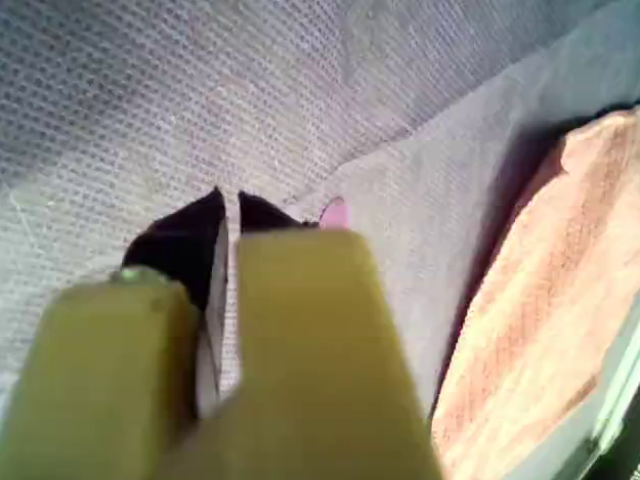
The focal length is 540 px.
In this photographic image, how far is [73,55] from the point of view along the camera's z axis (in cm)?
7.4

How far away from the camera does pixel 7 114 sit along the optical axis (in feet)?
0.236

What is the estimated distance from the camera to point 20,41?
69 millimetres

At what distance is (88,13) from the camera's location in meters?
0.073

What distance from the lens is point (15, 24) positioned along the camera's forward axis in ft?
0.222
